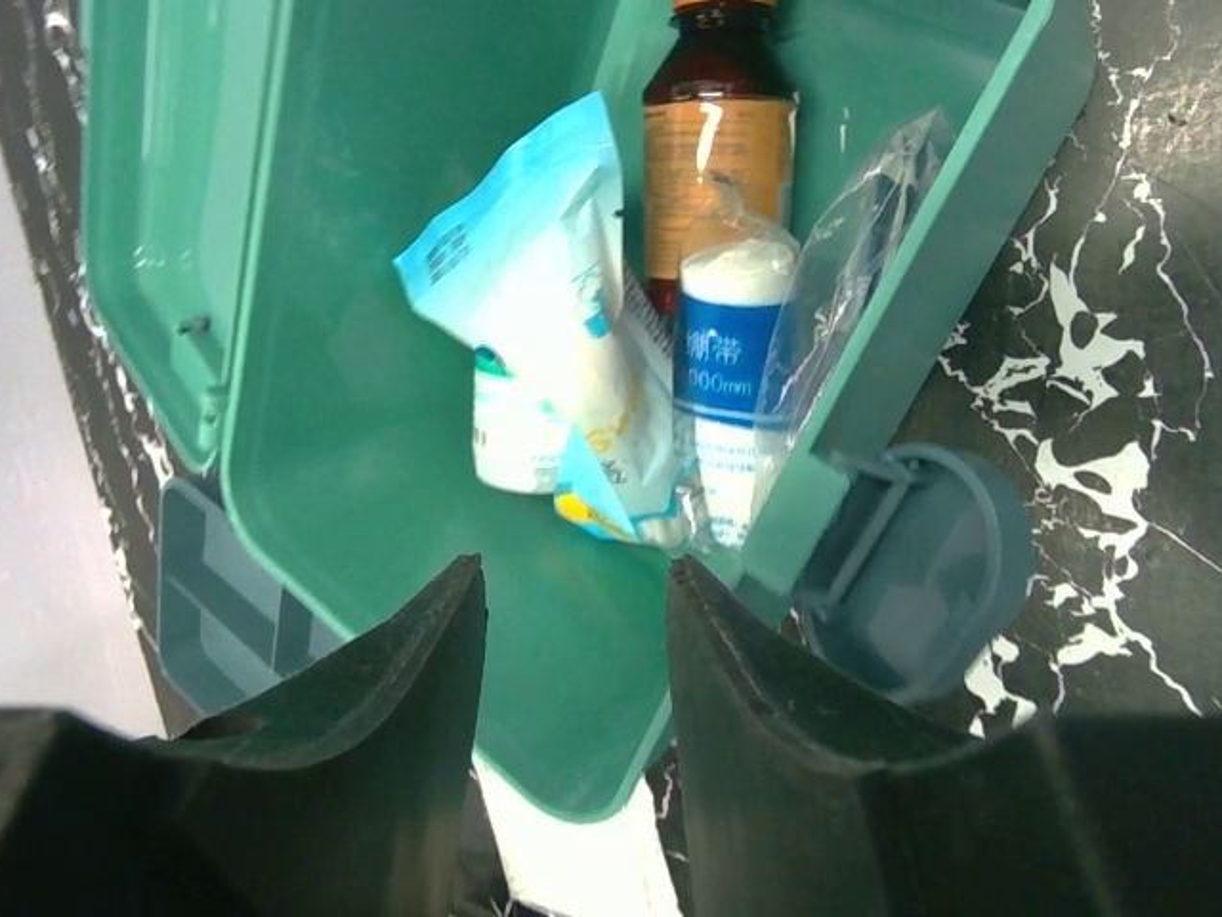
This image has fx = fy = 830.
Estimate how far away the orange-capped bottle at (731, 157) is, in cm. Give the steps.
Physical size: about 4.0 cm
Edges: (646, 157), (793, 157)
Size in pixels = 793 - 646 = 147 px
Depth = focal length * physical size / size in pixels = 830 * 4.0 / 147 = 22.6 cm
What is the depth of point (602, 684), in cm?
25.0
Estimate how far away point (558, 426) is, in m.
0.279
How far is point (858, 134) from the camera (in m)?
0.241
